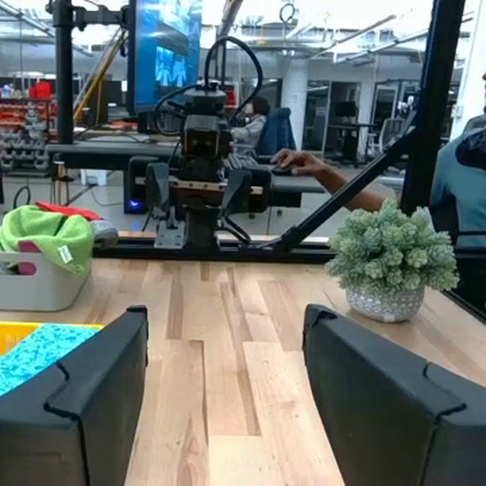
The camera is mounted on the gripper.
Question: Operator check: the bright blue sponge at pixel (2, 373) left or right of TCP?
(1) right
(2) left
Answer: 2

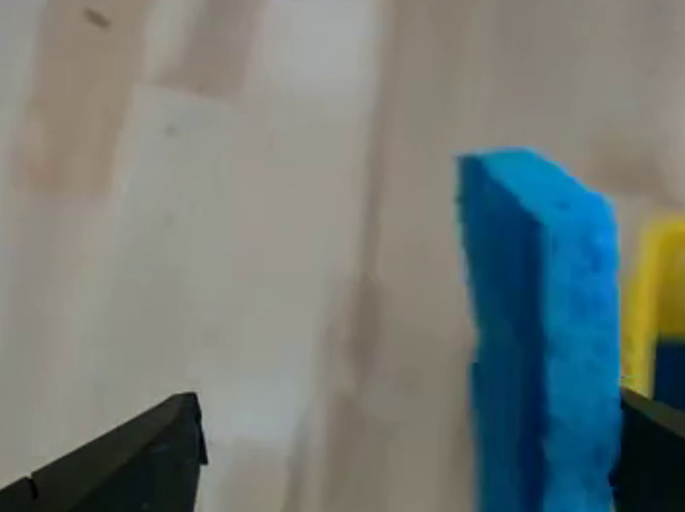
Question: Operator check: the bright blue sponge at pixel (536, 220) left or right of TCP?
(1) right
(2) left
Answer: 1

